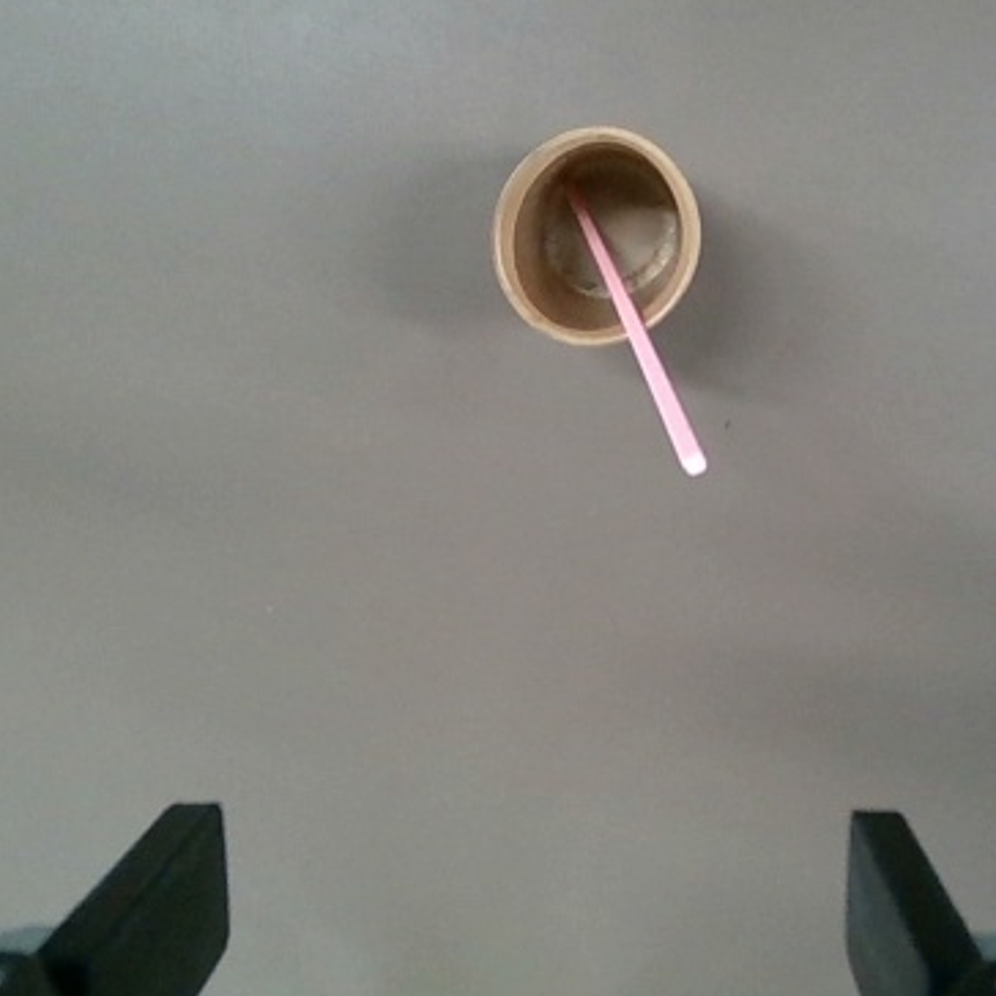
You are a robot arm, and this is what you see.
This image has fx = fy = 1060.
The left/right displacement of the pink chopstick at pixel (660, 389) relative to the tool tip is 29 millimetres to the right.
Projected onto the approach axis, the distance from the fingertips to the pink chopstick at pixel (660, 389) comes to 239 millimetres.
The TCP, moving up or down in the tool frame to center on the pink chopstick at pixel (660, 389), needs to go 55 millimetres up.
